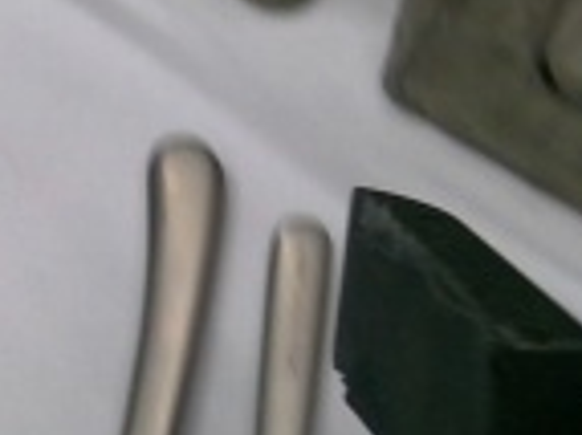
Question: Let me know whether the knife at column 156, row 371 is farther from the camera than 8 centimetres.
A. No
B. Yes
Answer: B

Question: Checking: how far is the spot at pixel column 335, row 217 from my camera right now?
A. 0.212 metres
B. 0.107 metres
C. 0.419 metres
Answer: A

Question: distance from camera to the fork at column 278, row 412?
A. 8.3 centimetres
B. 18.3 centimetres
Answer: B

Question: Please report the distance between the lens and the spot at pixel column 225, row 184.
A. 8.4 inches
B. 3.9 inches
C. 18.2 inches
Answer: A

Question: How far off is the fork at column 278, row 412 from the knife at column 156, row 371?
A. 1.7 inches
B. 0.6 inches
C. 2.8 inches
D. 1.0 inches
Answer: D

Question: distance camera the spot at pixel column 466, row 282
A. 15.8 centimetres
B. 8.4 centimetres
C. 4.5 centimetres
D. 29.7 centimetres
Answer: B

